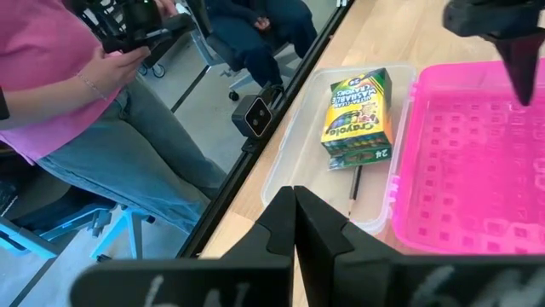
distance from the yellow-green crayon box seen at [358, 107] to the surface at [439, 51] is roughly 168 mm
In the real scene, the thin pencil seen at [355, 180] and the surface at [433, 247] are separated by 96 mm, point to point.
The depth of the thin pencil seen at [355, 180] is 302 mm.
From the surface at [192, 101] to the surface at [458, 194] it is 2071 mm.
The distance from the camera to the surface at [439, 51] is 372 mm.
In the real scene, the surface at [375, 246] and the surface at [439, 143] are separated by 280 mm, point to point.
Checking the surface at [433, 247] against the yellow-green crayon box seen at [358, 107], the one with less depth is the surface at [433, 247].
